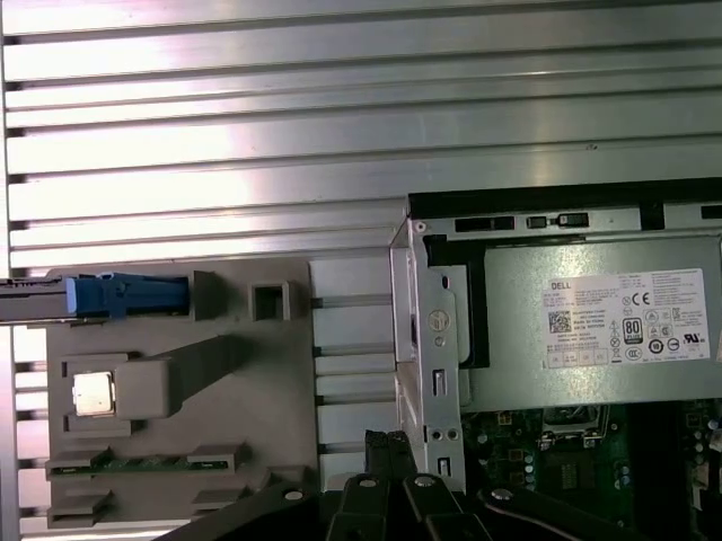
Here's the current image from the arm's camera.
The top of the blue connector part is 164 millimetres above the work surface.
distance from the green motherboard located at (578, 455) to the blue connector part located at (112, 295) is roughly 342 millimetres
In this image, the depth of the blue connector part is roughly 232 millimetres.
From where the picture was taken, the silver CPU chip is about 346 millimetres away.
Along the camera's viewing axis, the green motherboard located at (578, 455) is 341 millimetres out.
